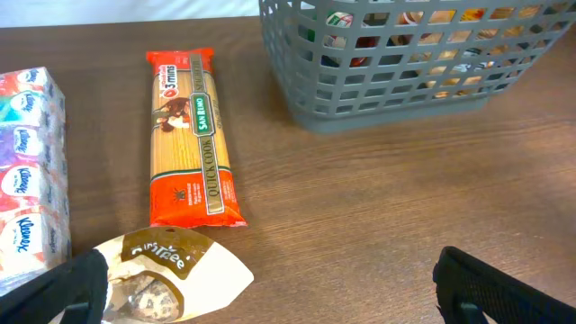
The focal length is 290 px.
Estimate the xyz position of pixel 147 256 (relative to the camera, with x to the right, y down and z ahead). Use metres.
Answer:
(-0.106, 0.071, 0.219)

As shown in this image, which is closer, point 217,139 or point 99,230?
point 99,230

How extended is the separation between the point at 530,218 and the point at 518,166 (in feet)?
0.28

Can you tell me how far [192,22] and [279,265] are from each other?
19.77 inches

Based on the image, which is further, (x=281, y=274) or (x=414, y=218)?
(x=414, y=218)

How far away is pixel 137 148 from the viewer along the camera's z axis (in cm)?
35.9

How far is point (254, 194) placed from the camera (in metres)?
0.33

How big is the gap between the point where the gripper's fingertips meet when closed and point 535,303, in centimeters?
6.3

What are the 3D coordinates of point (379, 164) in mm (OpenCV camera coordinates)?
(117, 2, 374)

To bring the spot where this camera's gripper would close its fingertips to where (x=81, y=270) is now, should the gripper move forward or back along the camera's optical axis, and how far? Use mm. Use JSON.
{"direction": "back", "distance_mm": 22}

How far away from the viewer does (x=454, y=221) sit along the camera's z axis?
329 millimetres

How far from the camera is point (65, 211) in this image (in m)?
0.29

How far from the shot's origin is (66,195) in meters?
0.31

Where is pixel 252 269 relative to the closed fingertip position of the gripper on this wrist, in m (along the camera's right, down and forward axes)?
(-0.033, 0.069, 0.183)

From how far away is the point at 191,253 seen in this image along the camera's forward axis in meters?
0.23

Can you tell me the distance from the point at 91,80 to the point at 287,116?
0.986 ft

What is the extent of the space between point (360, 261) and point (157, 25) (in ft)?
1.80

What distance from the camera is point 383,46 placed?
0.951 ft

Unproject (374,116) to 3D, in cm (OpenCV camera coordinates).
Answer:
(11.9, -6.3, 40.0)

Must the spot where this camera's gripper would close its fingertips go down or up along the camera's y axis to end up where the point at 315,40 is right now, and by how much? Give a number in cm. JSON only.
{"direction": "up", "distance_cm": 15.2}

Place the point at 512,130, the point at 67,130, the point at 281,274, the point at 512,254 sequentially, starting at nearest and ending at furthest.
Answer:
the point at 281,274
the point at 512,254
the point at 67,130
the point at 512,130

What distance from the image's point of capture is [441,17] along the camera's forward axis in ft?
0.94

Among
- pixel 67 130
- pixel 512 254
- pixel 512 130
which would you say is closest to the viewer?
pixel 512 254

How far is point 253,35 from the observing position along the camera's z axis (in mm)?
556

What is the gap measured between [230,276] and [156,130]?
197mm

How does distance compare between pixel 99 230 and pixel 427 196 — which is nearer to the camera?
pixel 99 230

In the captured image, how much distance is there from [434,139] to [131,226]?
0.40 metres
